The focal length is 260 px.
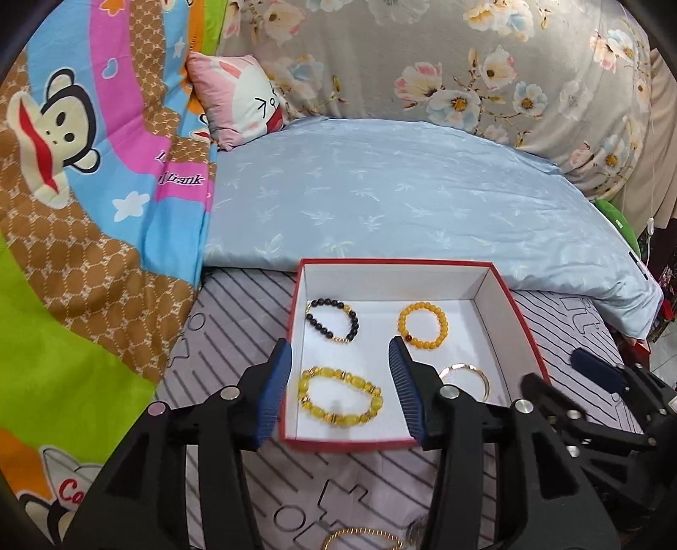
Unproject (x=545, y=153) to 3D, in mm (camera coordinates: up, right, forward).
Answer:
(528, 903, 775)

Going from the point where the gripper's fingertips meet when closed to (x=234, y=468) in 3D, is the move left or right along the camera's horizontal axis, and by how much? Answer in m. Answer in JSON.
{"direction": "left", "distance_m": 0.025}

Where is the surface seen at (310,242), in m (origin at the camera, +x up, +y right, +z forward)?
(0.042, -0.036, 0.337)

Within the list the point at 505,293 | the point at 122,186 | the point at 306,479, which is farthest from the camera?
the point at 122,186

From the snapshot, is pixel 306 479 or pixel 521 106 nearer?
pixel 306 479

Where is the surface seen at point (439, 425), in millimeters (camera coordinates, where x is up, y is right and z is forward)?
(-45, 30, 64)

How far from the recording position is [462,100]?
757 millimetres

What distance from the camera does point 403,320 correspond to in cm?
28.7

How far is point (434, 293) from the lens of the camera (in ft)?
1.005

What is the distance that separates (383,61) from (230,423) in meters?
1.035

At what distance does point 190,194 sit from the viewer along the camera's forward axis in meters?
0.367

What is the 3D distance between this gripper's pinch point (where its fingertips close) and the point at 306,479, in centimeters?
14.2

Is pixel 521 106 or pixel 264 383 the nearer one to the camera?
pixel 264 383

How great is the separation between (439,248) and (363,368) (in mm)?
199

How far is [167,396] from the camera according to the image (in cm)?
20.3

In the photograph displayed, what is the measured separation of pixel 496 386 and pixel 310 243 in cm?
28.5

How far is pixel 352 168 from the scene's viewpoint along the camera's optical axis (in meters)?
0.537

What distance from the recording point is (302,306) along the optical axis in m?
0.274

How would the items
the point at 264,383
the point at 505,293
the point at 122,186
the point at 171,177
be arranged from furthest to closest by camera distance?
the point at 171,177, the point at 122,186, the point at 505,293, the point at 264,383

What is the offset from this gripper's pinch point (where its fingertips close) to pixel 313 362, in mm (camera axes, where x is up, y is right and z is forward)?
(-54, -25, 120)

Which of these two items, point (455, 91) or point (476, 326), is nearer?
point (476, 326)

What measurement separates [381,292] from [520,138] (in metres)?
1.074

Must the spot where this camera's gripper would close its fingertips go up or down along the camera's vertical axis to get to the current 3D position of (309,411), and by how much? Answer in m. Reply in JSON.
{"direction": "down", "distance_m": 0.089}

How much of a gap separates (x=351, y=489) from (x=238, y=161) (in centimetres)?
65.8

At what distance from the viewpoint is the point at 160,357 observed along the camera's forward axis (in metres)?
0.261

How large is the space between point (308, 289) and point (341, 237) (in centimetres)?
9.2

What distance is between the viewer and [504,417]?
0.206 feet
